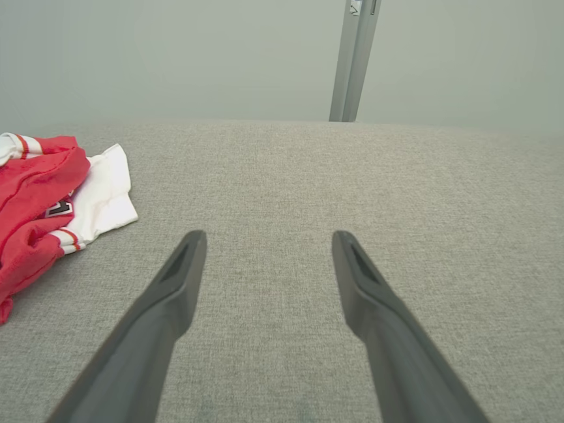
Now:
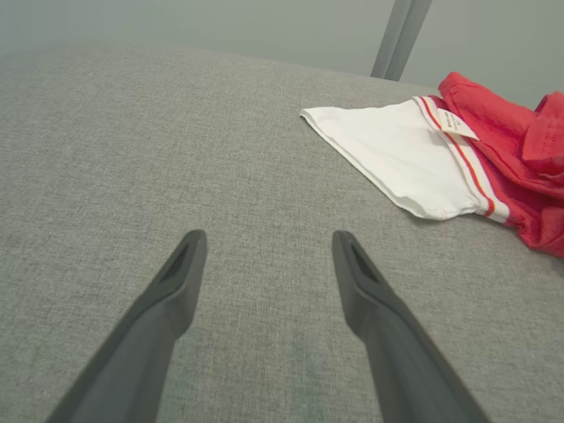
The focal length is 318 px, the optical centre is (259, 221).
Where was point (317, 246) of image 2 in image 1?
[274, 283]
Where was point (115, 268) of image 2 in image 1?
[106, 326]
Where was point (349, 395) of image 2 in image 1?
[306, 405]
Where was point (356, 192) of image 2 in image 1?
[306, 232]
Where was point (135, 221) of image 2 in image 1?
[121, 284]
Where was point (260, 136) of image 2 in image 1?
[222, 194]
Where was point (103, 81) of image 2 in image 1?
hidden
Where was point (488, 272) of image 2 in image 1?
[420, 285]
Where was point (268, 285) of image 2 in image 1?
[235, 323]
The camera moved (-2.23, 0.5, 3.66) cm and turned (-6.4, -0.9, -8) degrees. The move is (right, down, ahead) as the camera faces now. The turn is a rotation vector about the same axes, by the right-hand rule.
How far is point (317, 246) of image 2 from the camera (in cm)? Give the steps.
In image 1: (274, 283)
Lens distortion: small
Without the rotation = (274, 283) rotated by (6.4, 0.9, 8) degrees = (273, 249)
Parallax in x = 273 - 317 = -44 px
Pixels from centre = 273 - 259 = 14 px
Depth = (focal length * move right - pixels from centre * move ahead) / parallax = (318 * (-2.23) - 14 * 3.66) / (-44) = (-709.14 - 51.24) / (-44) = -760.38 / (-44) = 17.3 cm
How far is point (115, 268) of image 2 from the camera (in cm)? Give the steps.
In image 1: (106, 326)
Lens distortion: small
Without the rotation = (106, 326) rotated by (6.4, 0.9, 8) degrees = (106, 266)
Parallax in x = 106 - 115 = -9 px, too small to triangulate
Estimated depth: about 15.3 cm
